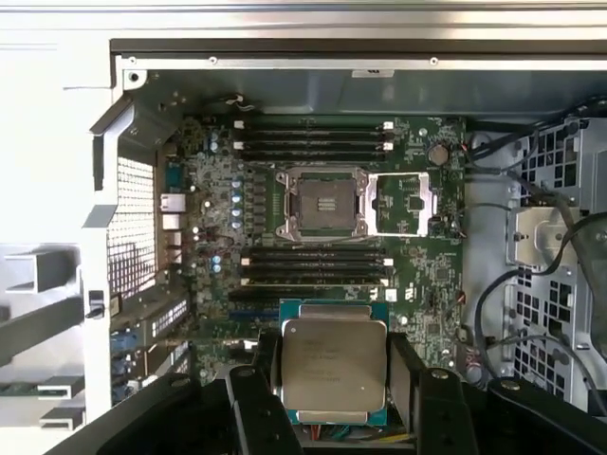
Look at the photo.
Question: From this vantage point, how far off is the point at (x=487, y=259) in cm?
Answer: 40.7

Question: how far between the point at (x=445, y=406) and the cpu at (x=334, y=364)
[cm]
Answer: 6.6

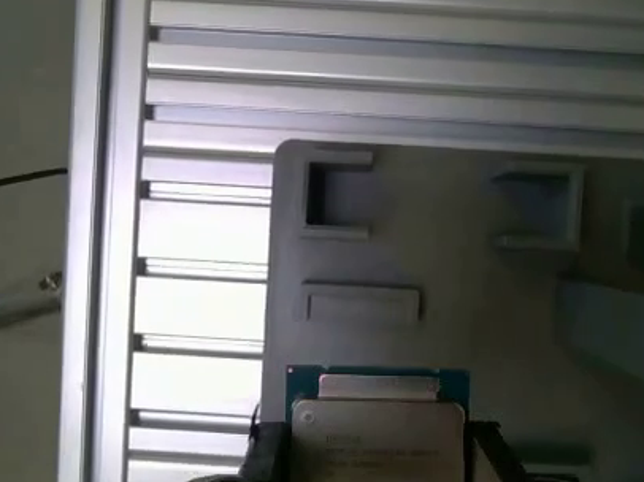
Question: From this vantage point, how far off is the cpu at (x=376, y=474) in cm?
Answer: 15.3

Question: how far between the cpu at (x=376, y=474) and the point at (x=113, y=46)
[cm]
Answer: 26.6

